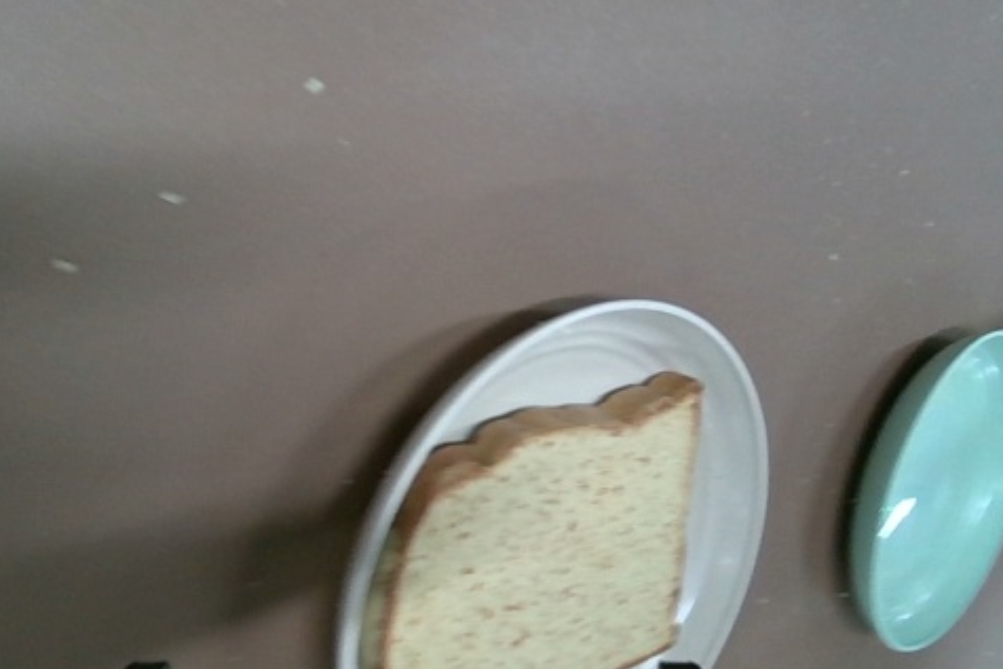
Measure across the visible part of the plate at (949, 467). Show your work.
True size ≈ 19.6 cm
Edge pixels: (884, 640), (1000, 330)
Size in the image = √((1000 - 884)² + (640 - 330)²) = 331 px
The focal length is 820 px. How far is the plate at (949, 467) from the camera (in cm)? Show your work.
Depth = focal length × true size / size in the image = 820 × 19.6 / 331 = 48.6 cm
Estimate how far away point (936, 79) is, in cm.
41.4
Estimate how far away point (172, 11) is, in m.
0.190
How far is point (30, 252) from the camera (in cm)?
18.3
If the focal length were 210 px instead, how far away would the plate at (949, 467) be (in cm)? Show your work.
Depth = focal length × true size / size in the image = 210 × 19.6 / 331 = 12.4 cm
